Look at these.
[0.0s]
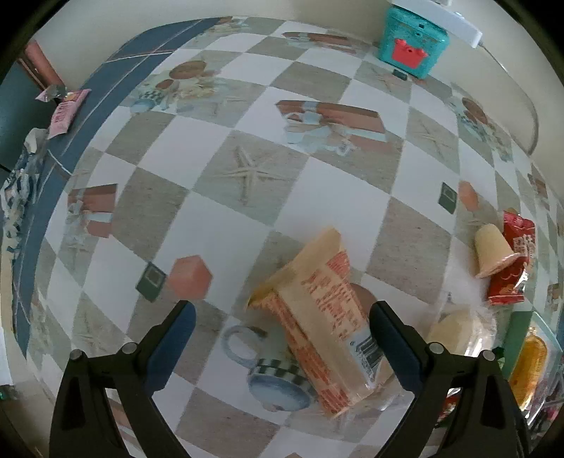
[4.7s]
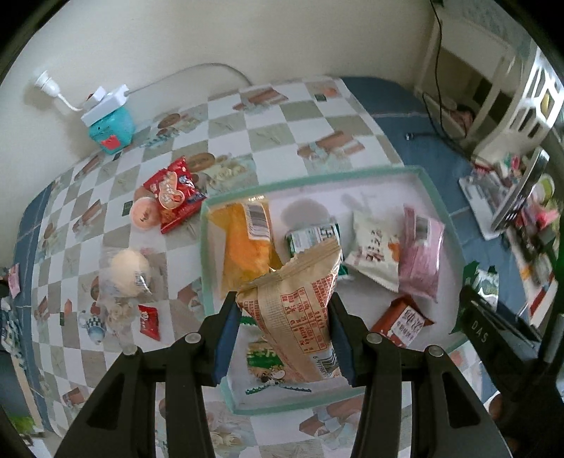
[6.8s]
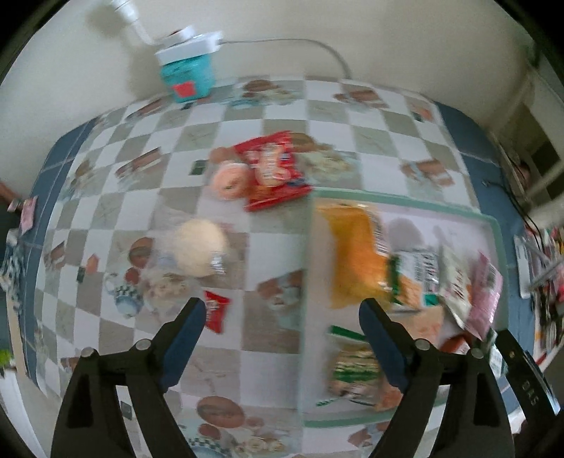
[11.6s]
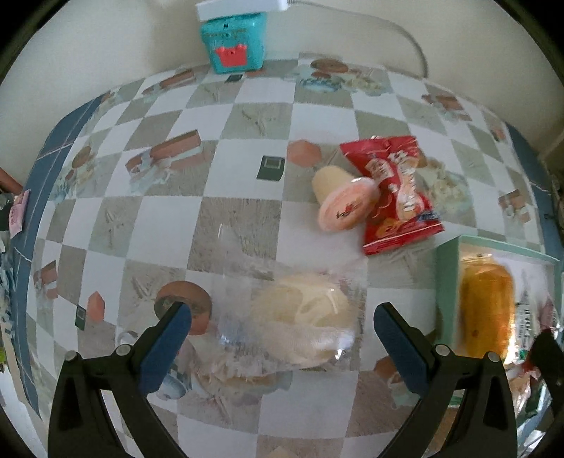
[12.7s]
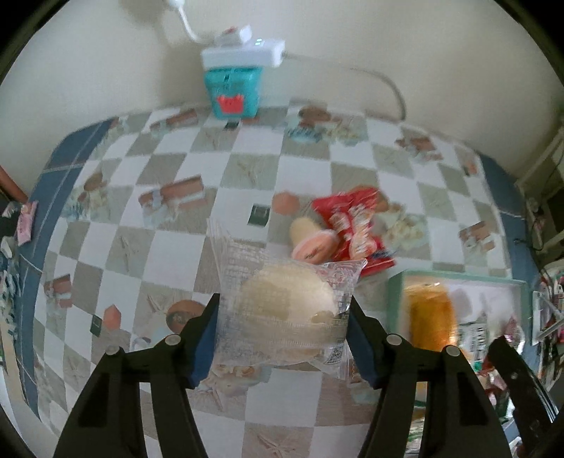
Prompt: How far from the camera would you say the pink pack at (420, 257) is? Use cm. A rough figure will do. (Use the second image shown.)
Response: 19 centimetres

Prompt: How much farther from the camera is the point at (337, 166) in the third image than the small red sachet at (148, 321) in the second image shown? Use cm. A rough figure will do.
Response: 6 centimetres

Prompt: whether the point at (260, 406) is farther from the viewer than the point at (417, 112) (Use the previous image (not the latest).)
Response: no

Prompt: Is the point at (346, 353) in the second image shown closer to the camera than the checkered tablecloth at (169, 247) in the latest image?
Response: yes

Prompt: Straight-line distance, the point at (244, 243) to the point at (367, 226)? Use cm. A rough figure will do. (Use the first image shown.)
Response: 8 centimetres

